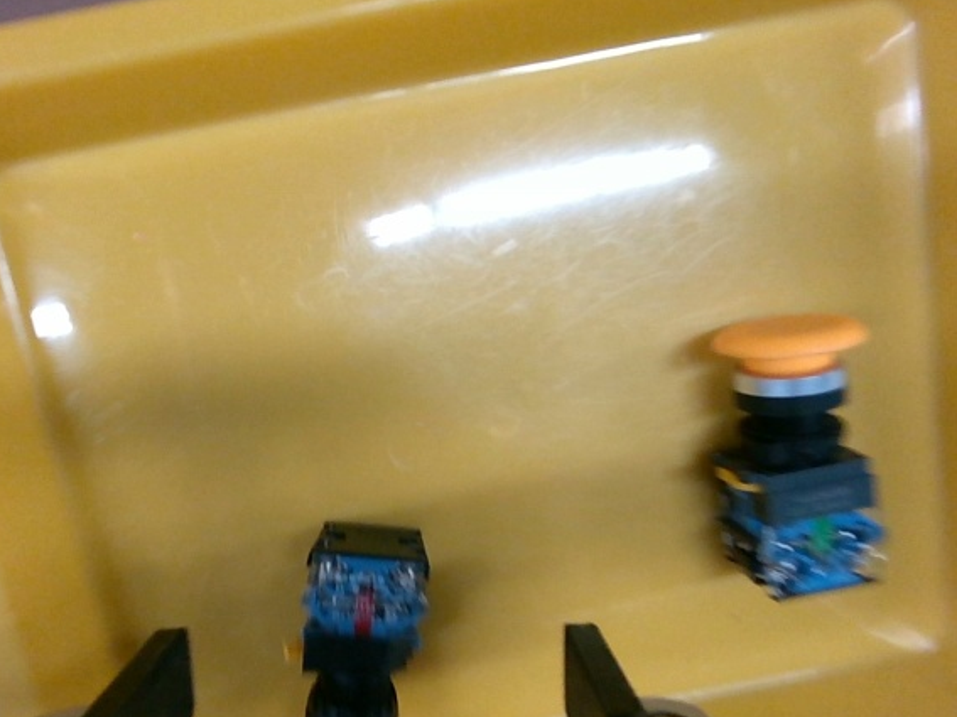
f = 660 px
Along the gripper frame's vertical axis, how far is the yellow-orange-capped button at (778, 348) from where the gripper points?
Up 7.2 cm.
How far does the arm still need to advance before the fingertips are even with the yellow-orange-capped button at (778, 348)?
2.4 cm.
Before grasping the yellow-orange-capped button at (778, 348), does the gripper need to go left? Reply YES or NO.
NO.
